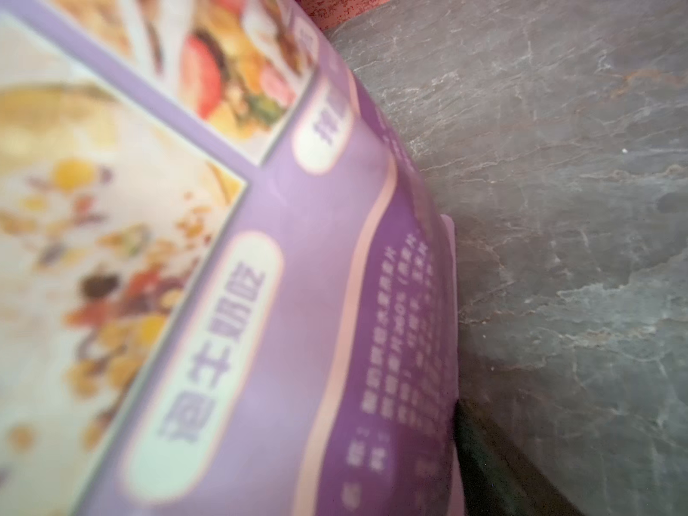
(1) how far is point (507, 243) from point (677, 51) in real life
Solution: ~172 millimeters
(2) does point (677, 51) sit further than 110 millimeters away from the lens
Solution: Yes
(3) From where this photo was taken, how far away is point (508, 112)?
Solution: ~222 millimeters
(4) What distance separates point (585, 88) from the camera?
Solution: ~200 millimeters
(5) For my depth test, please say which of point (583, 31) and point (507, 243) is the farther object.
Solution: Point (583, 31)
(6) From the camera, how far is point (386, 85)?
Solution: ~322 millimeters
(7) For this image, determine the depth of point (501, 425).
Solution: ~133 millimeters
